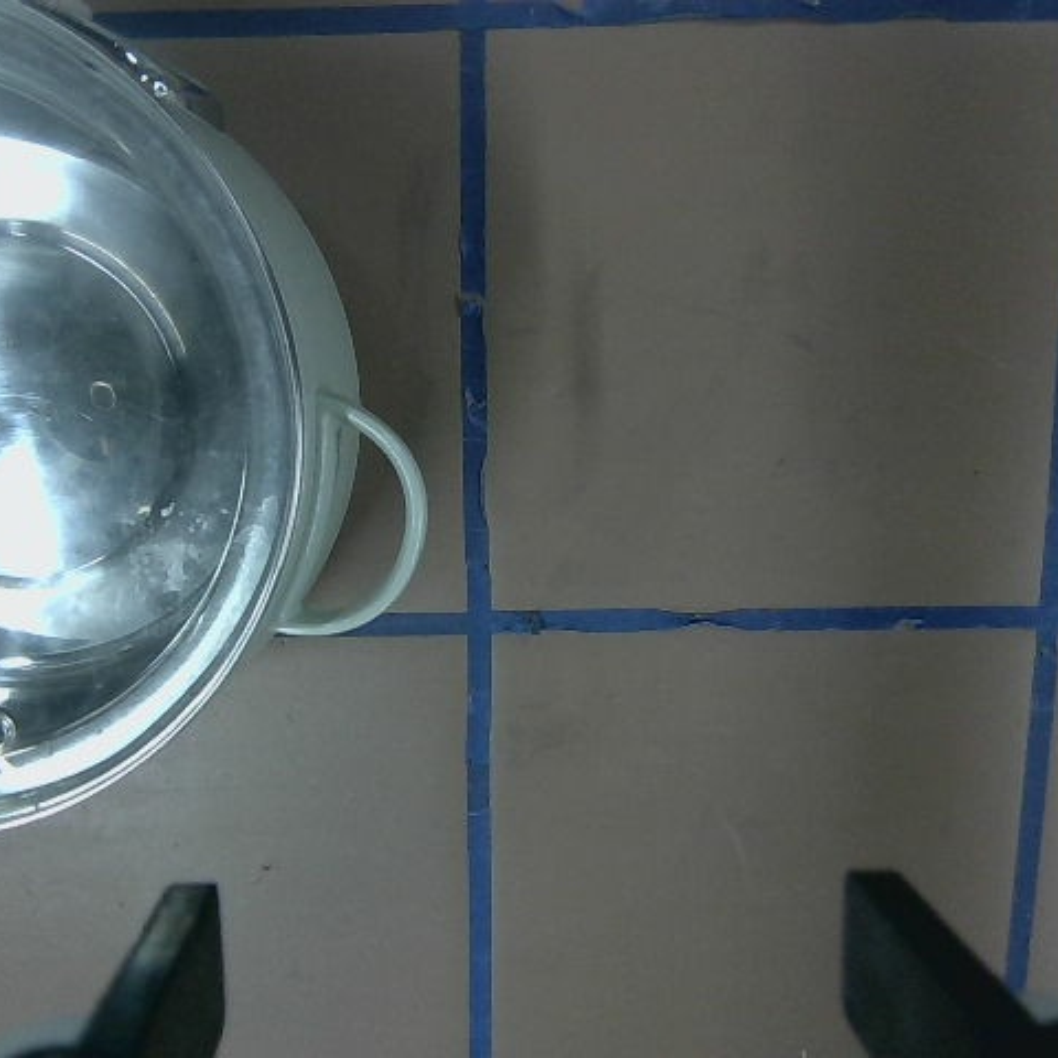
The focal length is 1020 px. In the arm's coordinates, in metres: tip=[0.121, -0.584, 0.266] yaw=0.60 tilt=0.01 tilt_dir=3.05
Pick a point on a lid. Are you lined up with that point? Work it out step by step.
Lid: at (20, 419)
Going straight down, the gripper lands at: (490, 609)
Offset right in the picture ≈ -0.160 m
Offset up in the picture ≈ 0.082 m
Picture right, in the arm's axes = (cos(yaw), sin(yaw)) = (cos(0.60), sin(0.60)) = (0.825, 0.565)
Picture up, in the arm's axes = (-sin(yaw), cos(yaw)) = (-0.565, 0.825)
Move = offset right × picture right + offset up × picture up = -0.160 × (0.825, 0.565) + 0.082 × (-0.565, 0.825) = (-0.178, -0.023) m
New position = tip + move = (0.121, -0.584) + (-0.178, -0.023) = (-0.057, -0.607) m
Distance to move = √((-0.178)² + (-0.023)²) = 0.179 m
Lined up (within 0.02 m)? 0.179 ≥ 0.02, so no
